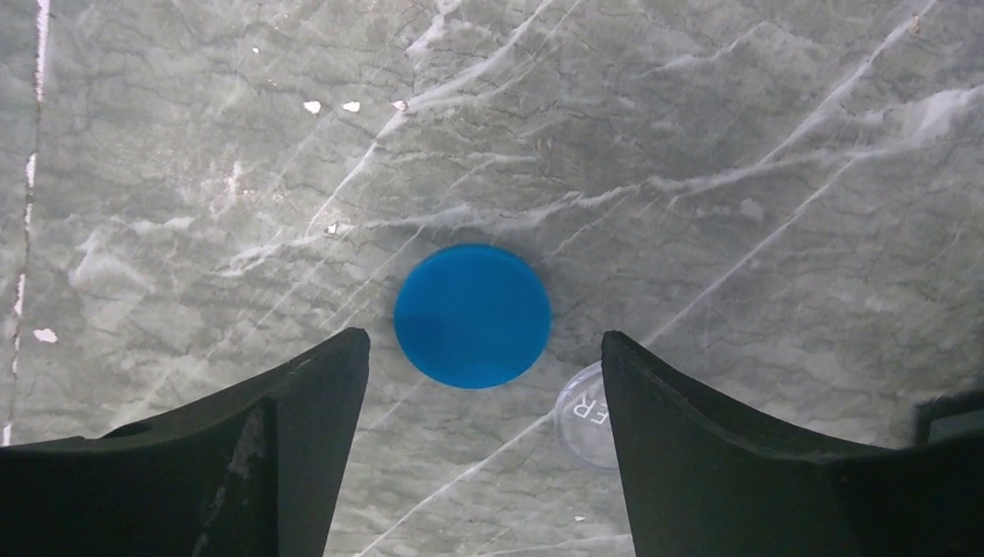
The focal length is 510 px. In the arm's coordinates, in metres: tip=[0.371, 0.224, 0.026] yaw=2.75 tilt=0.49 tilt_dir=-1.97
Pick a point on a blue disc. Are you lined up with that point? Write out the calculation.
Blue disc: pixel (472, 304)
Going straight down, the gripper lands at: (483, 320)
Error right in the image ≈ -0.003 m
Error up in the image ≈ 0.005 m
Image right, in the arm's axes = (cos(yaw), sin(yaw)) = (cos(2.75), sin(2.75)) = (-0.924, 0.382)
Image up, in the arm's axes = (-sin(yaw), cos(yaw)) = (-0.382, -0.924)
Move = error right × image right + error up × image up = -0.003 × (-0.924, 0.382) + 0.005 × (-0.382, -0.924) = (0.001, -0.006) m
Goal = tip + move = (0.371, 0.224) + (0.001, -0.006) = (0.372, 0.218) m
Distance to move = √(0.001² + (-0.006)²) = 0.006 m
Lined up (within 0.02 m)? 0.006 < 0.02, so yes
